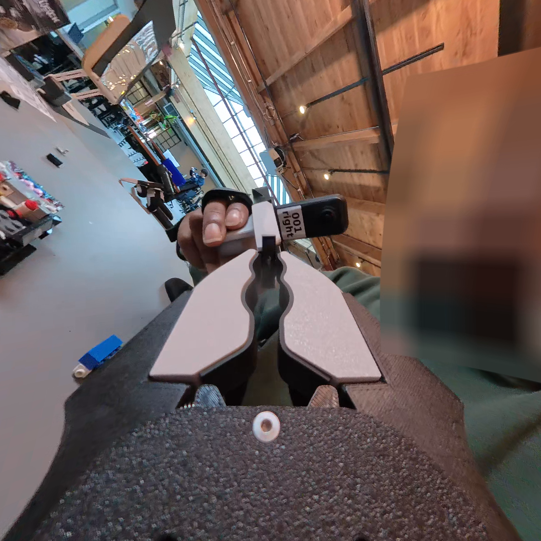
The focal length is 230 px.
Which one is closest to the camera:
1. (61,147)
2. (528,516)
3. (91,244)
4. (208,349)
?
(208,349)

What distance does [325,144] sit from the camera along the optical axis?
397.2 centimetres

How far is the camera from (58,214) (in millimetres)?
245

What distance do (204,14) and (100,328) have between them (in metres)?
5.79

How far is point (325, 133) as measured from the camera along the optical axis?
4.14 metres

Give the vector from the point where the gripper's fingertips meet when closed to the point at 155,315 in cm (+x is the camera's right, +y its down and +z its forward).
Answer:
(-14.4, 6.6, 14.3)

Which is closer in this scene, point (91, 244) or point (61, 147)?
point (91, 244)

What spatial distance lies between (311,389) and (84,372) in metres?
0.16

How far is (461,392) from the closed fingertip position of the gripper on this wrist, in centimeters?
23.4

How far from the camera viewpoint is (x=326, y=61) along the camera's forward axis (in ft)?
10.43

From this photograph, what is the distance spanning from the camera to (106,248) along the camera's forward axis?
28.8cm

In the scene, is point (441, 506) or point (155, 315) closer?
point (441, 506)

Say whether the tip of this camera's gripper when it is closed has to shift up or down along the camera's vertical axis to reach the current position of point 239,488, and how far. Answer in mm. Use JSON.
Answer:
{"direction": "down", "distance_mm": 49}

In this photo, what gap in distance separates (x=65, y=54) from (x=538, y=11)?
15.084ft

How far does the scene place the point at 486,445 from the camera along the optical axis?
18.0cm

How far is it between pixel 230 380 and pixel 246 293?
3.5cm

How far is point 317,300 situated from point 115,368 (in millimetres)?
69

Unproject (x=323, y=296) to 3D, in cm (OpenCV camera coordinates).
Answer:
(2.2, 1.1, 9.3)

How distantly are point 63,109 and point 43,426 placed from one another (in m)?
1.13

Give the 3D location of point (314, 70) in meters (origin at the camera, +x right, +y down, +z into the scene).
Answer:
(0.664, -3.044, 3.460)

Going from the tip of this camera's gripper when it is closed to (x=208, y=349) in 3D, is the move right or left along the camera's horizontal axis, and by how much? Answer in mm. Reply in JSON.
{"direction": "left", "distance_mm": 18}

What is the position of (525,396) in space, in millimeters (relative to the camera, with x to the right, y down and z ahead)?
(222, 110, 197)

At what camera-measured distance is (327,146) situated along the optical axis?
13.112 ft

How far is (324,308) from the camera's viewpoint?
0.283ft

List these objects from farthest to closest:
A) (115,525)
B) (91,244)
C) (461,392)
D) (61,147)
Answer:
(61,147), (91,244), (461,392), (115,525)

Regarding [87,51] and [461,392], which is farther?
[87,51]

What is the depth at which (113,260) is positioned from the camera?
0.932 feet
